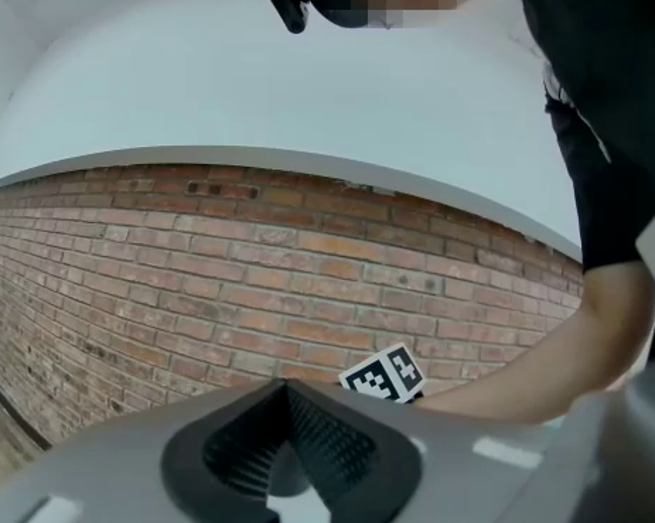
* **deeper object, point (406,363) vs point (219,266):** point (219,266)
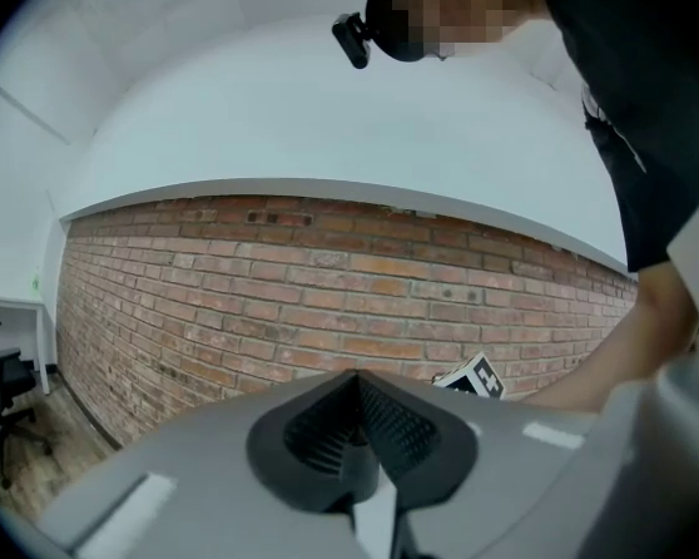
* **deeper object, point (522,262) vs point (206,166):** point (522,262)
